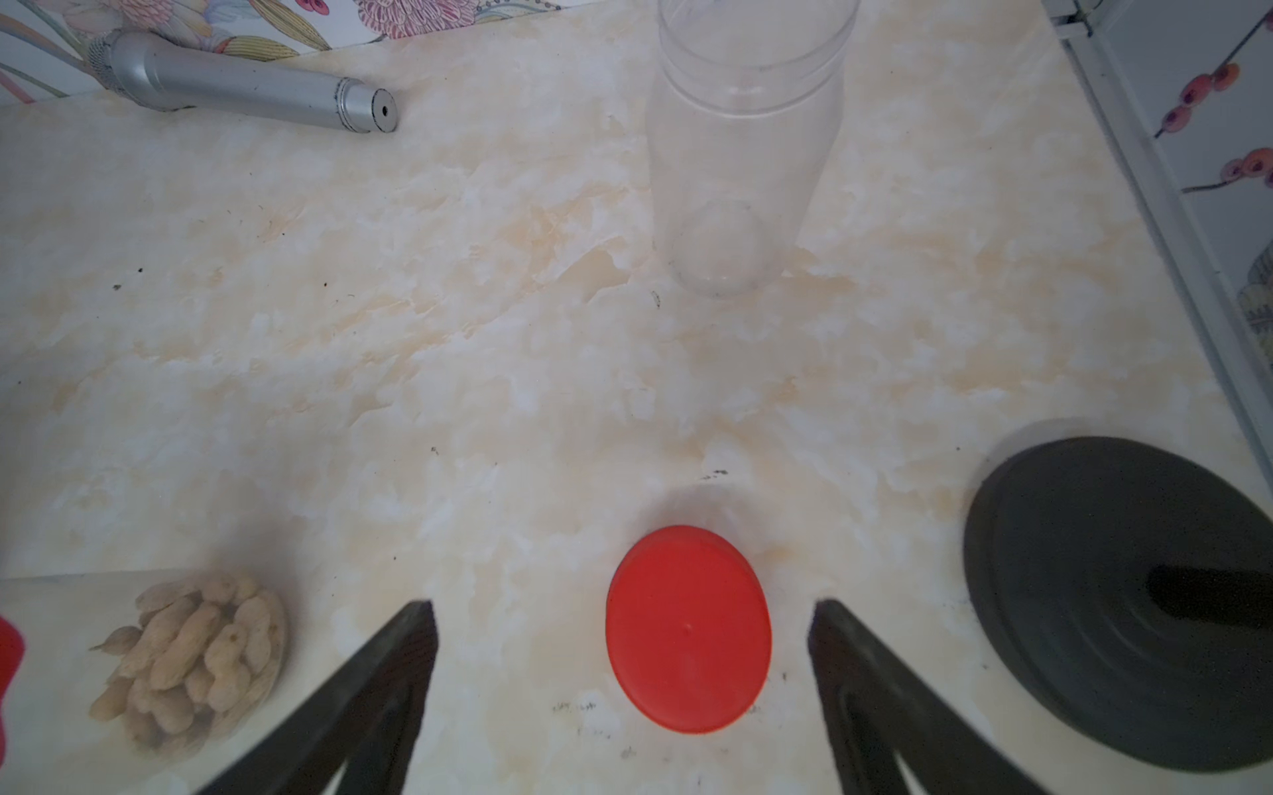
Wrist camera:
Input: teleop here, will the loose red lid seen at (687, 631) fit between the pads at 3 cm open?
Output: no
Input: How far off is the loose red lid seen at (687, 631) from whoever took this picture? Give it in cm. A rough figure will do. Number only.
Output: 18
